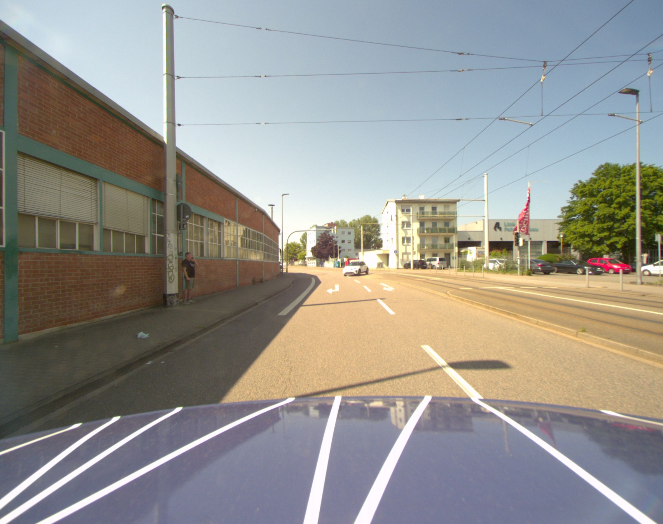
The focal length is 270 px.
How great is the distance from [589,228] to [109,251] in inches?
1598

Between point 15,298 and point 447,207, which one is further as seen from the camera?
point 447,207

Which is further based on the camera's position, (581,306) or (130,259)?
(581,306)

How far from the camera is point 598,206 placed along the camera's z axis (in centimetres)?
2750

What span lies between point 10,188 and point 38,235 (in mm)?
1009

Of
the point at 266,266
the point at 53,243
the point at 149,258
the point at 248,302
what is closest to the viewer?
the point at 53,243

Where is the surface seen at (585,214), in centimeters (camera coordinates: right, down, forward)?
(2919, -542, 2961)

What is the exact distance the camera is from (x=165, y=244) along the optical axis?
8.07 meters

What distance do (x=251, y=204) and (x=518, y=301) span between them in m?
14.6

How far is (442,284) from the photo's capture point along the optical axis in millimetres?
16656

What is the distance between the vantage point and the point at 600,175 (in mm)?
29973

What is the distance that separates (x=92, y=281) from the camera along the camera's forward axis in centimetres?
621

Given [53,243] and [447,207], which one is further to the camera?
[447,207]

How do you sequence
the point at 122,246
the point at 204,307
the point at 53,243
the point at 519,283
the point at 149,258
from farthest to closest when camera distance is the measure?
the point at 519,283
the point at 204,307
the point at 149,258
the point at 122,246
the point at 53,243

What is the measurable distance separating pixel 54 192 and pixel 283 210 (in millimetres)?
25621

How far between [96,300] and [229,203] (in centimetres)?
843

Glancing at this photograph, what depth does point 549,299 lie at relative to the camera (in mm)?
9577

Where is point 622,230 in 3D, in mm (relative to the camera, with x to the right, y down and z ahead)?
(30600, -3321, 27047)

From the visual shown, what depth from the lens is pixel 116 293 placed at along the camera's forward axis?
6.88 meters

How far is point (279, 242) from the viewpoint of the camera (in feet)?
97.4

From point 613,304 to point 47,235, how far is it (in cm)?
1540

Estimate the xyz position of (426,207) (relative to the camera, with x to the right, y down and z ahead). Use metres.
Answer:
(16.77, -9.62, 46.04)

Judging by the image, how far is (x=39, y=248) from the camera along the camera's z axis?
5444 mm
